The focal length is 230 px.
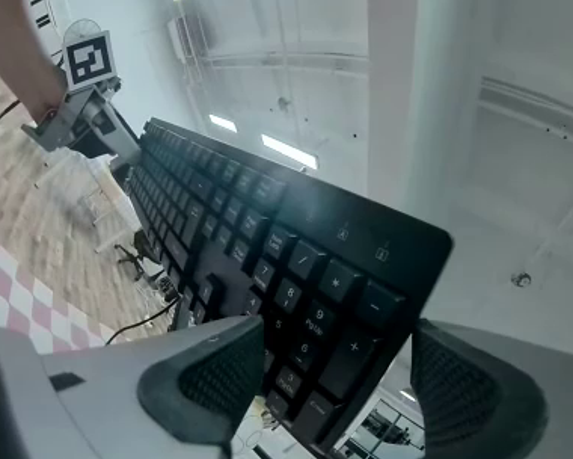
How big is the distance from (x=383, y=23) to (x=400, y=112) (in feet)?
1.354

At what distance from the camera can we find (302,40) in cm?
264.7

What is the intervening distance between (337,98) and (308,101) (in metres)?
0.663

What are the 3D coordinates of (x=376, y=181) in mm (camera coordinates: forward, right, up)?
(1350, 566, 304)

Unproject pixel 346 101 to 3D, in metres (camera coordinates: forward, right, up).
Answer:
(2.936, 0.809, 1.864)

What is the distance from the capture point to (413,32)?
0.593 meters

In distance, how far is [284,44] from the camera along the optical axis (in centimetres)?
293.1

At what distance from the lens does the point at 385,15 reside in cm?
61.7

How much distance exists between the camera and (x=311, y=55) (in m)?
2.746

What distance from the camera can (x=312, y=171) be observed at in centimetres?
488.8

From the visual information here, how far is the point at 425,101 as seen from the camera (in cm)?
89.8

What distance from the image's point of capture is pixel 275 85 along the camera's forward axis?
3.799 meters

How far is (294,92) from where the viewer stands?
140.81 inches

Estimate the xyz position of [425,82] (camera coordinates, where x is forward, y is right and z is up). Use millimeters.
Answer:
(804, 626, 695)
